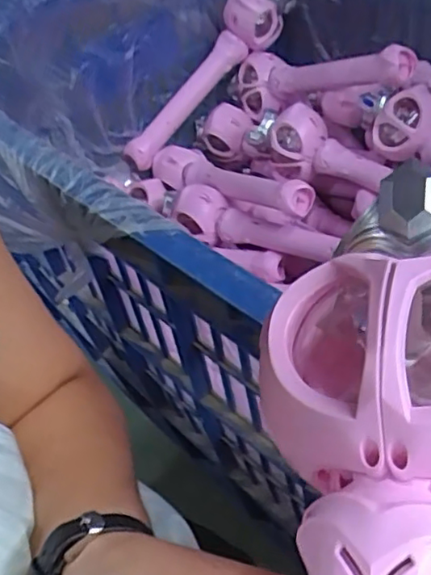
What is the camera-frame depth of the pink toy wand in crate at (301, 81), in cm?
86.7
